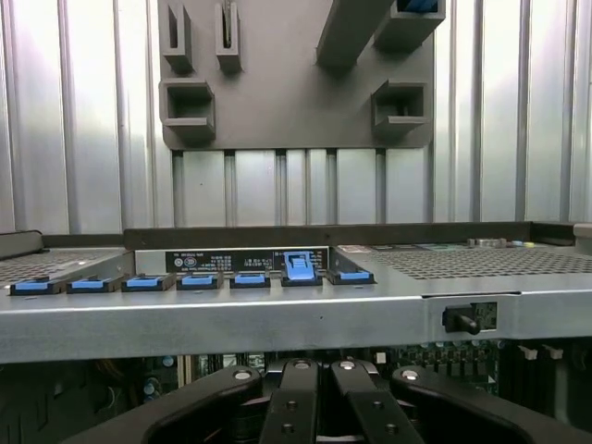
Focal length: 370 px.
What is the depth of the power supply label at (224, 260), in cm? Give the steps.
Actual span ≈ 11.8 cm
Opposite edges: (165, 261), (326, 259)
Span in pixels = √((326 − 165)² + (261 − 259)²) = 161 px
Depth = focal length × actual span ÷ span in pixels = 370 × 11.8 ÷ 161 = 27.1 cm
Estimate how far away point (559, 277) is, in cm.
14.9
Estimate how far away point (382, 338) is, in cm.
12.3
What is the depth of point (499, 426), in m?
0.079
